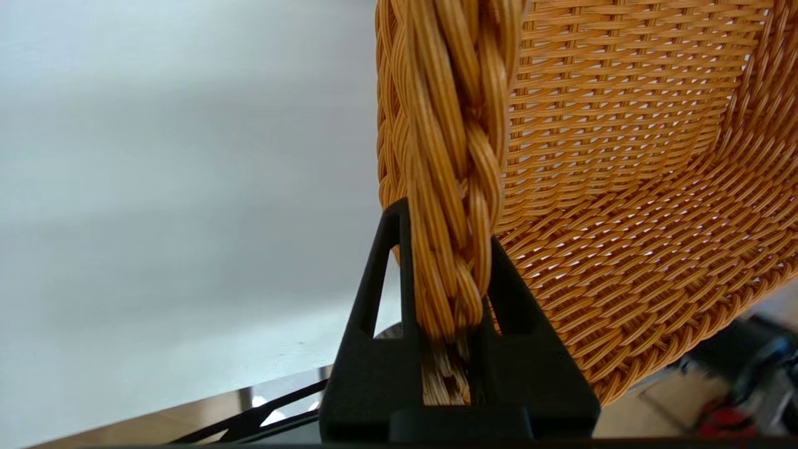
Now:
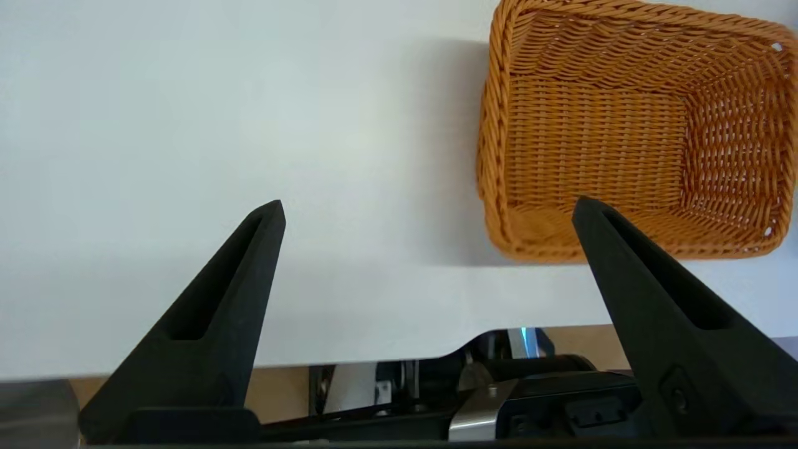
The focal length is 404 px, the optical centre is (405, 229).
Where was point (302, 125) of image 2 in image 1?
[36, 75]
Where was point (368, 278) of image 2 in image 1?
[225, 295]
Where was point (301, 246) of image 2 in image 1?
[102, 273]
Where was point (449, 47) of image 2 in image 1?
out of view
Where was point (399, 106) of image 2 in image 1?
[229, 26]
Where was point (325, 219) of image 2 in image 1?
[133, 230]
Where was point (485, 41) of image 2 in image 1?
out of view
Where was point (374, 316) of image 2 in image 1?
[244, 337]
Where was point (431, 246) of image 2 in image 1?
[314, 239]
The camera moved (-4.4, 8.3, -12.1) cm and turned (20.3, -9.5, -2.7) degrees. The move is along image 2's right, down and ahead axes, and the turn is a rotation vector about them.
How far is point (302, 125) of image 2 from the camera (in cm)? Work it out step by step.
Match in image 1: (36, 75)
Lens distortion: small
Corrected for the turn = (36, 75) rotated by (-20.3, 9.5, 2.7) degrees = (165, 221)
Shift in x = 165 − 302 = -137 px
Pixels from centre = 165 − 405 = -240 px
Depth = (focal length × move right − pixels from centre × move ahead) ÷ shift = (404 × (-4.4) − (-240) × (-12.1)) ÷ (-137) = (-1777.6 − 2904) ÷ (-137) = -4681.6 ÷ (-137) = 34.2 cm
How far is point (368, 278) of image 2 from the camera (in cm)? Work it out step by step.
Match in image 1: (225, 295)
Lens distortion: small
Corrected for the turn = (225, 295) rotated by (-20.3, 9.5, 2.7) degrees = (278, 441)
Shift in y = 441 − 278 = 163 px
Pixels from centre = 441 − 229 = 212 px
Depth = (focal length × move down − pixels from centre × move ahead) ÷ shift = (404 × 8.3 − 212 × (-12.1)) ÷ 163 = (3353.2 − (-2565.2)) ÷ 163 = 5918.4 ÷ 163 = 36.3 cm
